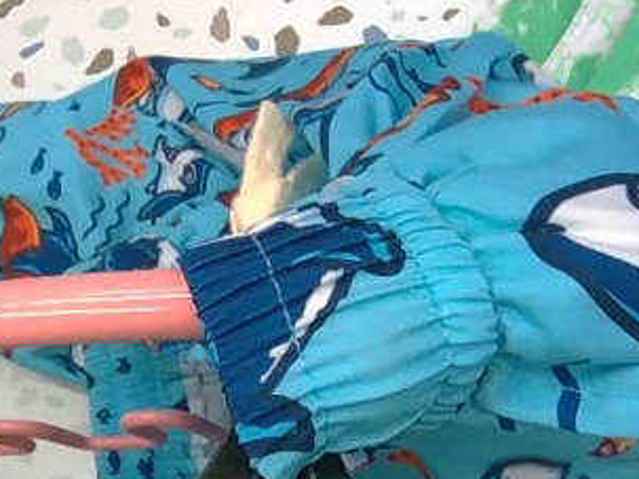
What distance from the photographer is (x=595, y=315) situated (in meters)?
0.131

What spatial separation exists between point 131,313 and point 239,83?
30.4cm

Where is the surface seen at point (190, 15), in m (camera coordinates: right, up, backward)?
(-0.075, 0.129, -0.496)

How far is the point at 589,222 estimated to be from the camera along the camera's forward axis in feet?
0.448

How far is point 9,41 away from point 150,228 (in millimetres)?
179

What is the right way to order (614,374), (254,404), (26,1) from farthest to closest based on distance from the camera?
(26,1), (614,374), (254,404)

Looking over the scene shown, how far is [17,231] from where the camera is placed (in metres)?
0.427

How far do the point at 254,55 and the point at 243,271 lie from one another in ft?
1.229

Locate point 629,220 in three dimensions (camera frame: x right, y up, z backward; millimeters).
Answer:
(50, 3, -137)

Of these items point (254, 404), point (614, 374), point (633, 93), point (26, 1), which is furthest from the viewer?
point (26, 1)

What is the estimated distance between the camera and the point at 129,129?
43.7 cm

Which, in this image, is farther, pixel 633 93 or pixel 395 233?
pixel 633 93

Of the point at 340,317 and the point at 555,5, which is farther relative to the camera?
the point at 555,5

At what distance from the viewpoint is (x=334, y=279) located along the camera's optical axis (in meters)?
0.125

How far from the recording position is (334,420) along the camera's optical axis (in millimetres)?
116

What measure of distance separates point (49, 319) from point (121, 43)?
1.269ft

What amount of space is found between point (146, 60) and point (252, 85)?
0.235 ft

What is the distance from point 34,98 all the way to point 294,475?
43.8 centimetres

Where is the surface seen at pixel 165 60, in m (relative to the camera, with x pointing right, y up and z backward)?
(-0.083, 0.095, -0.455)

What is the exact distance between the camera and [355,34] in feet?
1.570

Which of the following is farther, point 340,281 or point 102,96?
point 102,96

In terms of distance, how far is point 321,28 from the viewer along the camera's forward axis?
18.99 inches

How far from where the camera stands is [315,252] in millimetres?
128
